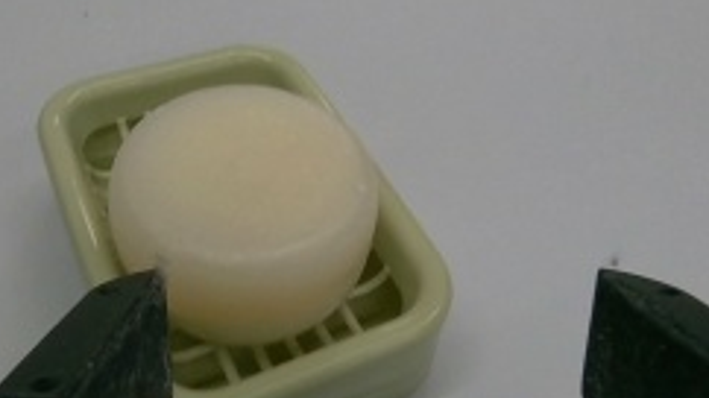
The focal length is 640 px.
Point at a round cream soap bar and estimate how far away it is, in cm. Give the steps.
Position in the image: (244, 188)
Endpoints: (149, 114), (337, 302)
Size in pixels = √((337 − 149)² + (302 − 114)²) = 266 px
Real size ≈ 6.8 cm
Distance from the camera = focal length × real size ÷ size in pixels = 640 × 6.8 ÷ 266 = 16.4 cm
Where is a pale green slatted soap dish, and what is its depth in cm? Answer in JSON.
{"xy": [262, 396], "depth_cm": 14.0}
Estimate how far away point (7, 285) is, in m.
0.188
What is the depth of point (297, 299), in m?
0.148
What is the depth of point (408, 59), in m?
0.266
